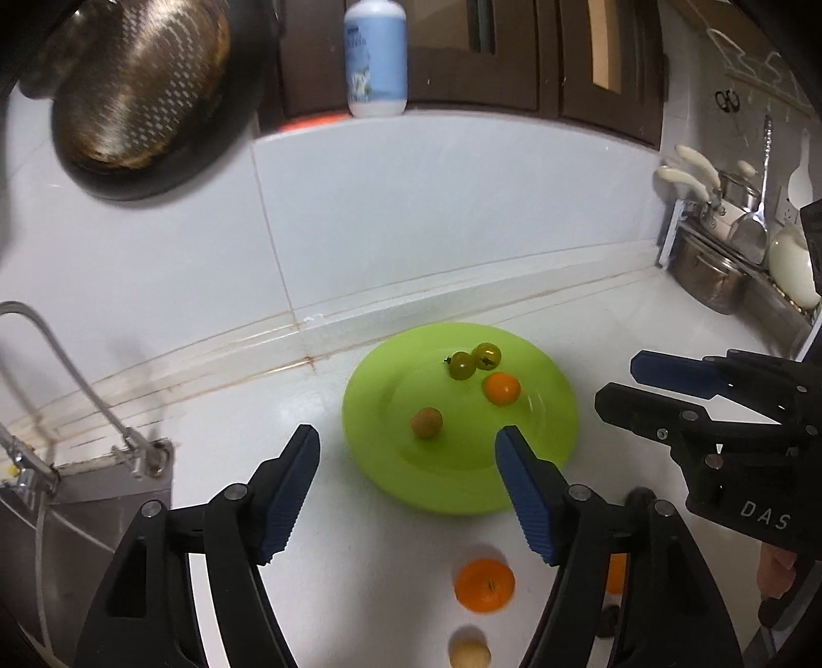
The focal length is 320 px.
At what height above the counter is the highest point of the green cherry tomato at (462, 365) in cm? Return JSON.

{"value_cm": 2.8}

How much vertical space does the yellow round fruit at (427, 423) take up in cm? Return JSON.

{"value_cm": 2.7}

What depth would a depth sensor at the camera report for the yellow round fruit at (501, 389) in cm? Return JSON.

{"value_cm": 27.7}

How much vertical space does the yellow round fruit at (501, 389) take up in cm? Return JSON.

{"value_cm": 3.1}

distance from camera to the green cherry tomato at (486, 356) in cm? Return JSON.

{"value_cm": 30.9}

